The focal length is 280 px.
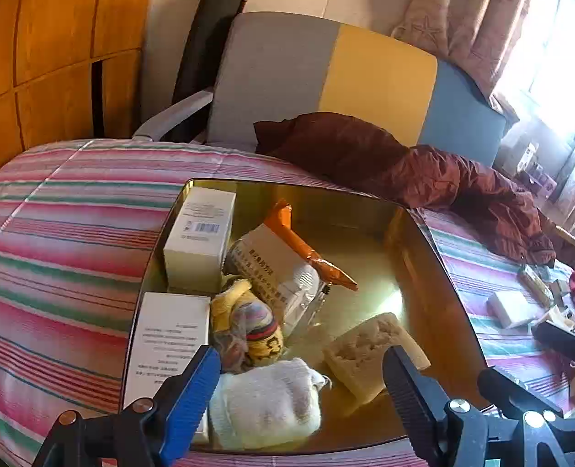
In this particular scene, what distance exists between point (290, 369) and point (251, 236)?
0.12 meters

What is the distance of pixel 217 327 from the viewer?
0.588 ft

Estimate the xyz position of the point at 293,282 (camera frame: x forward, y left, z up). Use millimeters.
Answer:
(213, -5, -37)

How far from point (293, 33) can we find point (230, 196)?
852mm

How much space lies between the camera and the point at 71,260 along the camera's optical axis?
25.3 cm

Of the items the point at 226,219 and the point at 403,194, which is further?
the point at 403,194

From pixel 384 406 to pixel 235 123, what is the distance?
981 mm

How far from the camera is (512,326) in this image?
28.7 cm

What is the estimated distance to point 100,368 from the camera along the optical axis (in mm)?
175

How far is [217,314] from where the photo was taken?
0.18 m

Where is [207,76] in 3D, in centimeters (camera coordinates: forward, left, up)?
(94.3, 31.2, 61.9)

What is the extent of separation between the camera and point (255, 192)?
33.0cm

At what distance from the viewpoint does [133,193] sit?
1.182 feet

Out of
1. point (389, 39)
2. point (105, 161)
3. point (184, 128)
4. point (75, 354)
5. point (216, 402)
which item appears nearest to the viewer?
point (216, 402)

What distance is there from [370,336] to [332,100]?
2.899 feet

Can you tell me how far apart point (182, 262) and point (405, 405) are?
0.667 ft

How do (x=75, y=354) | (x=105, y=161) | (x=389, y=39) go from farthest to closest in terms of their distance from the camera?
1. (x=389, y=39)
2. (x=105, y=161)
3. (x=75, y=354)

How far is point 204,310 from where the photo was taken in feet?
0.59

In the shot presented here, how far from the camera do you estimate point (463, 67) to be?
80.4 cm

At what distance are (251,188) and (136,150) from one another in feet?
0.99

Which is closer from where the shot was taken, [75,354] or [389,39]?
[75,354]

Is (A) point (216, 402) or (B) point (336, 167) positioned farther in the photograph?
(B) point (336, 167)

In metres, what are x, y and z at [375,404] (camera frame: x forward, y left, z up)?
(0.195, -0.074, -0.141)
